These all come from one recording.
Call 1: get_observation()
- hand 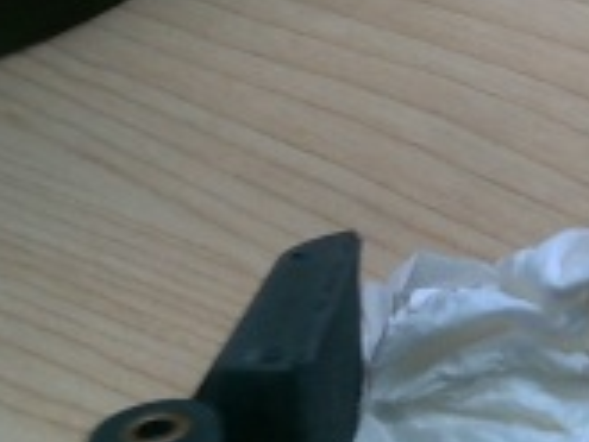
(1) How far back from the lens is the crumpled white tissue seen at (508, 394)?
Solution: ~3.4 inches
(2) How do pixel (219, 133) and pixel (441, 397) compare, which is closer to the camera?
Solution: pixel (441, 397)
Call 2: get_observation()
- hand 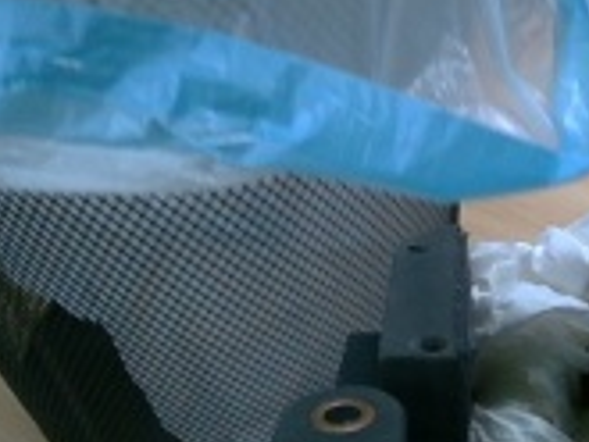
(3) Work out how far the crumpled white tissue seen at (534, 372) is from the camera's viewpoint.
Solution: ~3.5 inches
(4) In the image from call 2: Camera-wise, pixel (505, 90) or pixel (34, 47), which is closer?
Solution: pixel (34, 47)
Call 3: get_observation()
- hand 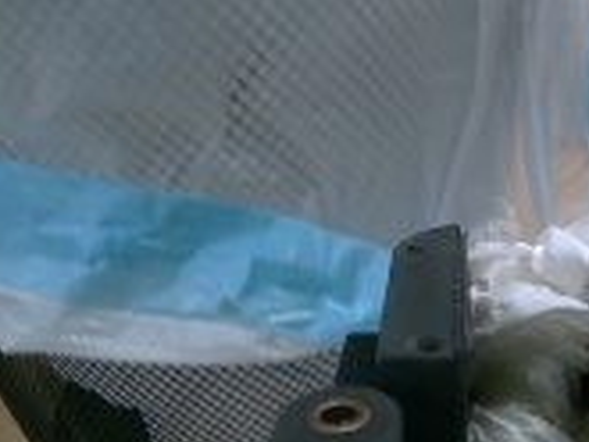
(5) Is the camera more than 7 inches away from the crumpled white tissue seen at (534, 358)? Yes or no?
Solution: no
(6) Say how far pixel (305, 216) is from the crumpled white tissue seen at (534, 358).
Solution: ~3.7 inches
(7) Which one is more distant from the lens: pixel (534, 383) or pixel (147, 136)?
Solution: pixel (147, 136)
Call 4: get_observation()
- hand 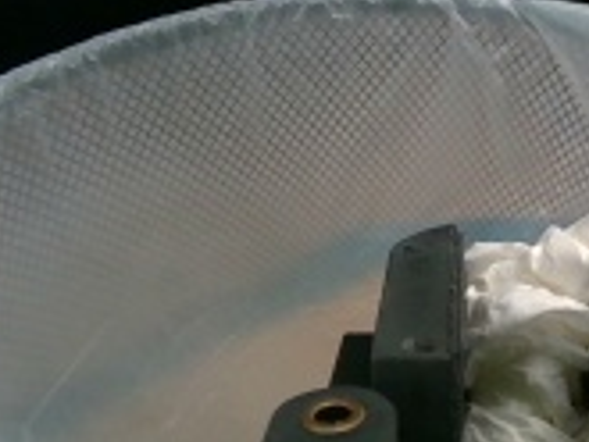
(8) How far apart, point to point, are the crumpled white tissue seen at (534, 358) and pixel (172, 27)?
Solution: ~6.4 inches
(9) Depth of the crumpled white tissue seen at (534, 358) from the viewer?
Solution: ~3.5 inches
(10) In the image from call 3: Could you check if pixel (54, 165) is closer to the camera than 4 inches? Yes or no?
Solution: no
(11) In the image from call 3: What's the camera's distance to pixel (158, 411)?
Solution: ~10.4 inches
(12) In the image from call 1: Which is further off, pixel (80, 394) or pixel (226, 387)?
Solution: pixel (80, 394)
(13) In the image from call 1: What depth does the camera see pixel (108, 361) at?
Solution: ~5.1 inches
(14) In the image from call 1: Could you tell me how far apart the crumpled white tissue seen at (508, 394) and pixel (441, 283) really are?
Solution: ~0.7 inches
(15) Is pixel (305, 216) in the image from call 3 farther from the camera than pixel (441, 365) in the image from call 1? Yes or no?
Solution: yes
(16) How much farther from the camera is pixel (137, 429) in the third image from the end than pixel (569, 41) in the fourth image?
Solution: 2.9 inches
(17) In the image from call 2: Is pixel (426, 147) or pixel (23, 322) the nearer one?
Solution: pixel (426, 147)
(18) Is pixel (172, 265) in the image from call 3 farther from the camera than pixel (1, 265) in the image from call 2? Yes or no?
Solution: no
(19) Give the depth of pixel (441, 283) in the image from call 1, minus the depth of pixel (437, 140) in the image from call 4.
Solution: -6.1 inches
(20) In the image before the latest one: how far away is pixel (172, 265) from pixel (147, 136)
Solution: ~1.1 inches
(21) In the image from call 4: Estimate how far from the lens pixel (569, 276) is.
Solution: ~3.7 inches
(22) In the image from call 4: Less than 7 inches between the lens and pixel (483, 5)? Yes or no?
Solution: no
